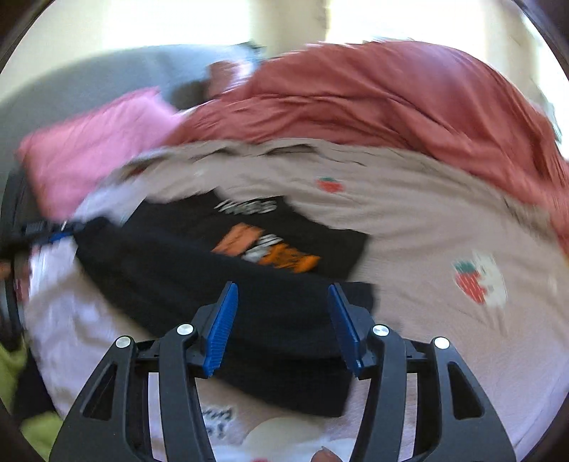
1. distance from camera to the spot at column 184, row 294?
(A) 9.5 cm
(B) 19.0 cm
B
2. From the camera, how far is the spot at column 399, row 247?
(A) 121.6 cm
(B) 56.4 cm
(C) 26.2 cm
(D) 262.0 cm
C
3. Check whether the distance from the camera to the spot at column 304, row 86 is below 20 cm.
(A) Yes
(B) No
B
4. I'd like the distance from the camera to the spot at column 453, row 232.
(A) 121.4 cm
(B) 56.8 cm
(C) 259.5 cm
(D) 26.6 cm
D
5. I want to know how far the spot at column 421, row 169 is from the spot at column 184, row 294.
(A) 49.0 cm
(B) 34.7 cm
A
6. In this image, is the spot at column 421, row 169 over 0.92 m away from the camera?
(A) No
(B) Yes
A
